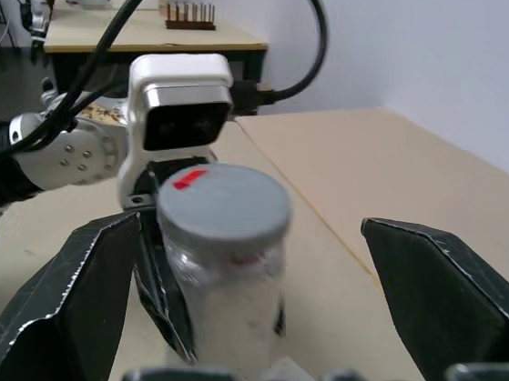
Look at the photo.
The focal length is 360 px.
width of the grey lid seen at column 216, row 206 in scene (metres)	0.044
